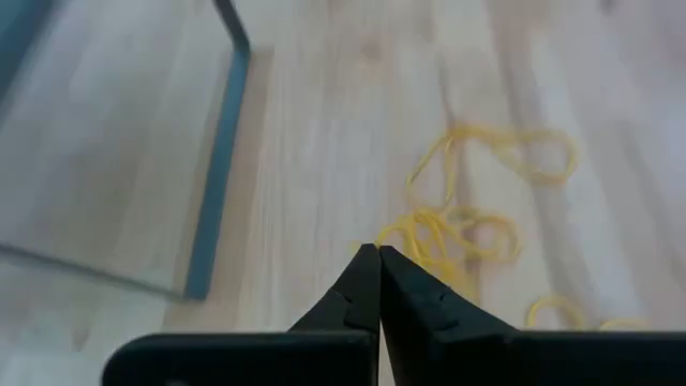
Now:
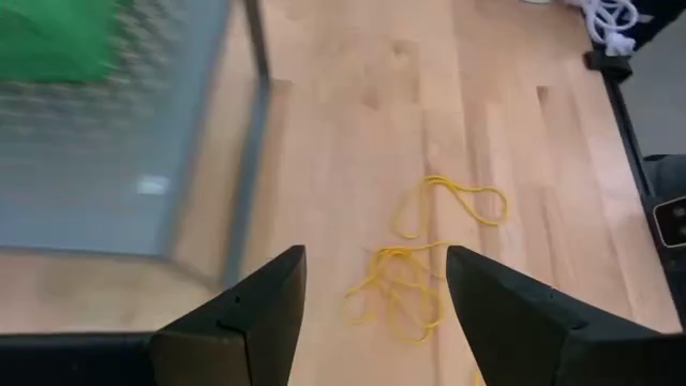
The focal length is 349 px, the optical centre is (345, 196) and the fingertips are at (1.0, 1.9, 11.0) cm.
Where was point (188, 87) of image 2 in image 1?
out of view
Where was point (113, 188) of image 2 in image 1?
out of view
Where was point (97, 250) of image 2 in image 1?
out of view
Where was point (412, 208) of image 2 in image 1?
[433, 171]
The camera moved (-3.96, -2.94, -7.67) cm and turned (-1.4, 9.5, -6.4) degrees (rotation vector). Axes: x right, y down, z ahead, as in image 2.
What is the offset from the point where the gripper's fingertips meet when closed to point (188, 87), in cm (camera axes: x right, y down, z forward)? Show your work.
Match in image 1: out of view, so can't triangulate
Depth ≈ 16.0 cm
Right of the camera = (x − centre x) × depth ÷ focal length = (188 − 345) × 16.0 ÷ 349 = -7.2 cm
Down from the camera = (y − centre y) × depth ÷ focal length = (87 − 196) × 16.0 ÷ 349 = -5.0 cm
From the fingertips = (right, down, depth) − fingertips = (-7.2, -5.0, 16.0) − (1.0, 1.9, 11.0) = (-8.2, -6.9, 5.0) cm
Between the fingers? no
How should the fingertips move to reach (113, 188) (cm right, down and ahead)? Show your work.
Match in image 1: out of view, so can't triangulate
Depth ≈ 14.0 cm
Right of the camera ≈ -9.5 cm
Down from the camera ≈ -0.3 cm
From the fingertips = (right, down, depth) − fingertips = (-9.5, -0.3, 14.0) − (1.0, 1.9, 11.0) = (-10.5, -2.2, 3.0) cm
Between the fingers? no
